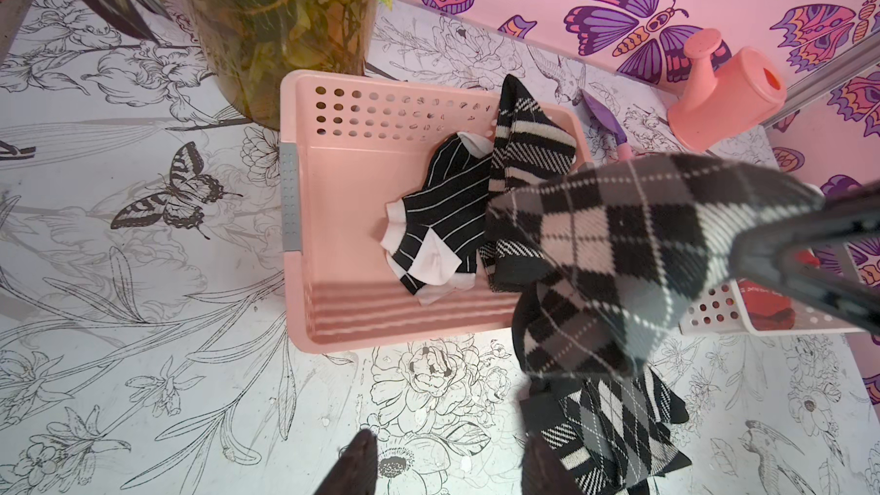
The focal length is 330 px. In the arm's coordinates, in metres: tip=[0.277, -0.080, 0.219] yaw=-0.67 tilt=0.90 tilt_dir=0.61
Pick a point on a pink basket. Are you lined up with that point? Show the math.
Pink basket: at (344, 204)
Going straight down, the gripper lands at: (367, 419)
Gap right in the image ≈ -0.041 m
Gap up in the image ≈ 0.182 m
Image right, in the arm's axes = (cos(yaw), sin(yaw)) = (cos(-0.67), sin(-0.67)) = (0.784, -0.621)
Image up, in the arm's axes = (-sin(yaw), cos(yaw)) = (0.621, 0.784)
Move = gap right · image right + gap up · image up = -0.041 · (0.784, -0.621) + 0.182 · (0.621, 0.784) = (0.081, 0.168) m
Target = tip + move = (0.277, -0.080) + (0.081, 0.168) = (0.358, 0.088) m
Distance to move = √(0.081² + 0.168²) = 0.187 m
Lined up (within 0.02 m)? 0.187 ≥ 0.02, so no
